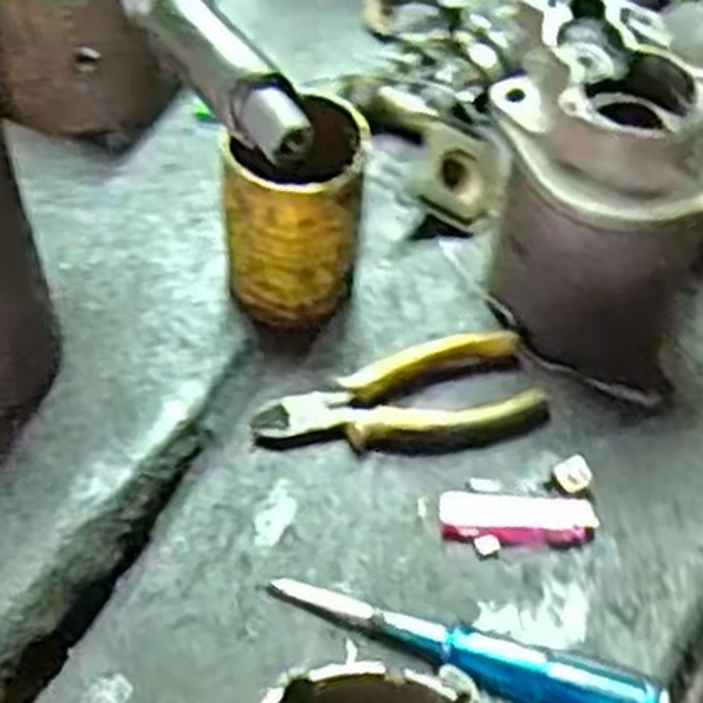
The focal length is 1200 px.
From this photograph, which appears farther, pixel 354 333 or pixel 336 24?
pixel 336 24

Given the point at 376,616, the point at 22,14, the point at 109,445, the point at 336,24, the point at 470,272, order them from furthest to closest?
the point at 336,24 → the point at 470,272 → the point at 109,445 → the point at 376,616 → the point at 22,14

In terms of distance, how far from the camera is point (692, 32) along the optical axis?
0.741 metres

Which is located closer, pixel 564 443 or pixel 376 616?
pixel 376 616

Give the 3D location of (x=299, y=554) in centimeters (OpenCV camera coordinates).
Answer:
(-2.7, 10.5, 61.7)

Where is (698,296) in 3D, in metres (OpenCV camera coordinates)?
(0.210, -0.033, 0.724)

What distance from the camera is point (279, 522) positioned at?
625 millimetres

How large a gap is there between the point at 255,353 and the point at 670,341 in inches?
9.51

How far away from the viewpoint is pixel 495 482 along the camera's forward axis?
0.645m

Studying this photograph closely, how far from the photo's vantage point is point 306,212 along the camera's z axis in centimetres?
61.7

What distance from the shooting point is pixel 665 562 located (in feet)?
1.999

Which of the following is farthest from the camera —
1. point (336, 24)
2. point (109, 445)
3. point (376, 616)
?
point (336, 24)

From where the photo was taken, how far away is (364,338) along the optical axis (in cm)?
69.8

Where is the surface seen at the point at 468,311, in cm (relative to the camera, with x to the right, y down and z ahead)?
(6.9, -2.3, 70.5)

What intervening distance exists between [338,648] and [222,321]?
0.208m

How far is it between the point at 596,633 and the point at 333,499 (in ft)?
0.499

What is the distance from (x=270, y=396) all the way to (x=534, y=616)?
0.186 metres

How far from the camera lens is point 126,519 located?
62.7 centimetres

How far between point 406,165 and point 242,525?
10.80 inches

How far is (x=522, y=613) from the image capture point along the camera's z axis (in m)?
0.599

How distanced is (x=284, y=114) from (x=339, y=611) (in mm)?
254

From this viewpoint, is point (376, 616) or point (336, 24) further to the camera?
point (336, 24)

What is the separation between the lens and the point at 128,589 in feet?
1.995
